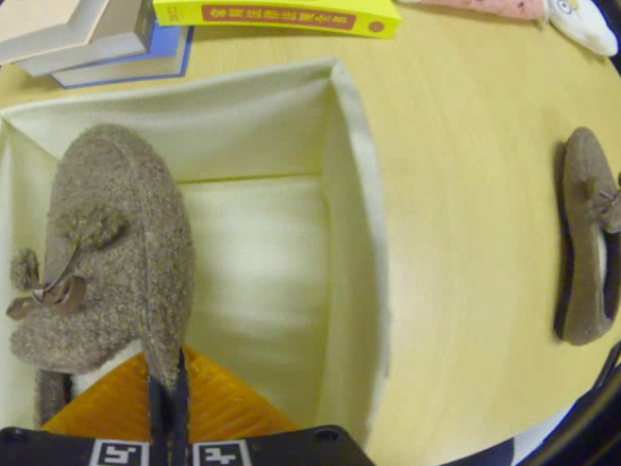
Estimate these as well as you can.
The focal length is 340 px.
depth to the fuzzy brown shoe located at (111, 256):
11.5 cm
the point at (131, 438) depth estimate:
6.7 cm
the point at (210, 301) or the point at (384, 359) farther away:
the point at (210, 301)
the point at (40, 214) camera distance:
17.3 cm
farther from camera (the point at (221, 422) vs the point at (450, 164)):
the point at (450, 164)
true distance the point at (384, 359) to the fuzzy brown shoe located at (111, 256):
11.4 cm
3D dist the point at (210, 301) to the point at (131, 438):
19.1 cm
